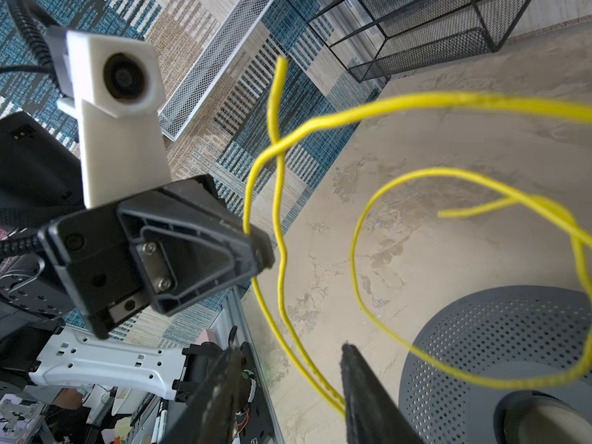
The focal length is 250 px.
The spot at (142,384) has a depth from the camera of 374 mm.
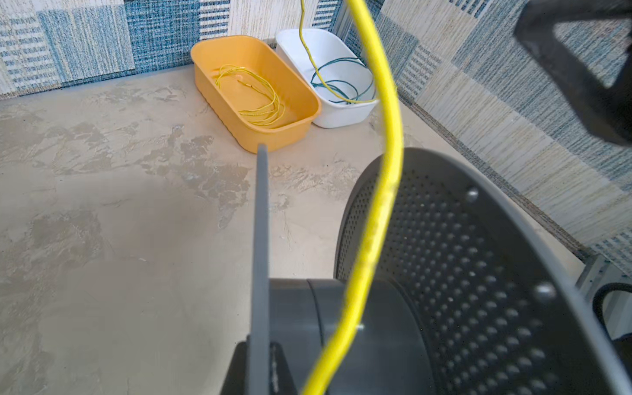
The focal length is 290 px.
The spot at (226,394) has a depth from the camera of 70 mm.
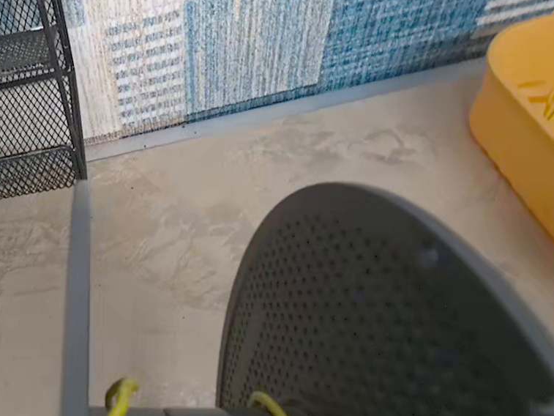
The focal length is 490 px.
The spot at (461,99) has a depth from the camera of 536 mm.
